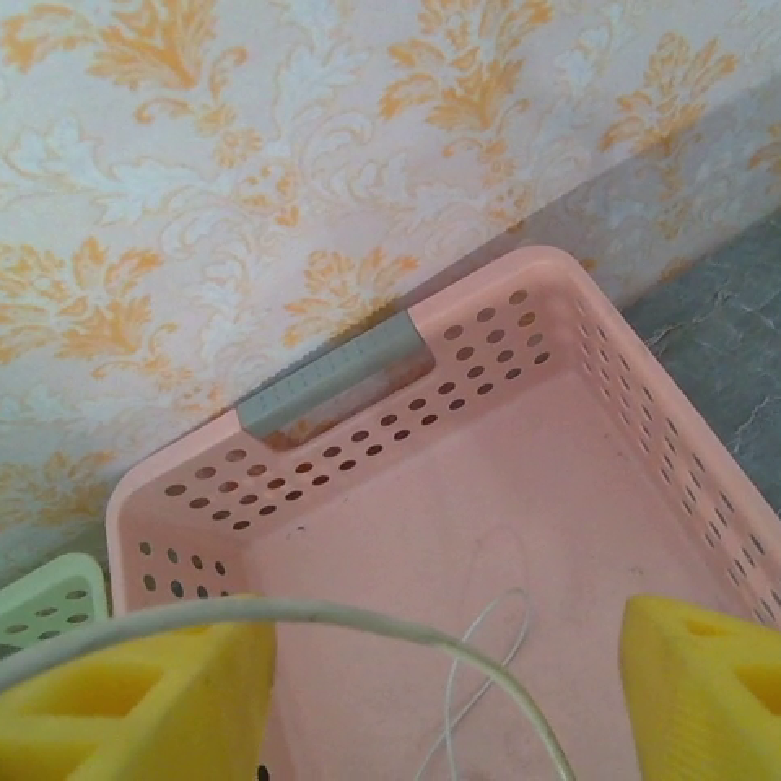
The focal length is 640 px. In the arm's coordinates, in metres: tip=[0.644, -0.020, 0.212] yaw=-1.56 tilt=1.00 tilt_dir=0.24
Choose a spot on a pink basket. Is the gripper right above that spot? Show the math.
Pink basket: at (637, 407)
Going straight down, the gripper lands at: (601, 694)
Offset right in the picture ≈ 0.030 m
Offset up in the picture ≈ 0.095 m
Picture right, in the arm's axes = (cos(yaw), sin(yaw)) = (cos(-1.56), sin(-1.56)) = (0.011, -1.000)
Picture up, in the arm's axes = (-sin(yaw), cos(yaw)) = (1.000, 0.011)
Move = offset right · picture right + offset up · picture up = 0.030 · (0.011, -1.000) + 0.095 · (1.000, 0.011) = (0.095, -0.029) m
Target = tip + move = (0.644, -0.020) + (0.095, -0.029) = (0.739, -0.049) m
Distance to move = √(0.095² + (-0.029)²) = 0.099 m
Lined up (within 0.02 m)? 0.099 ≥ 0.02, so no
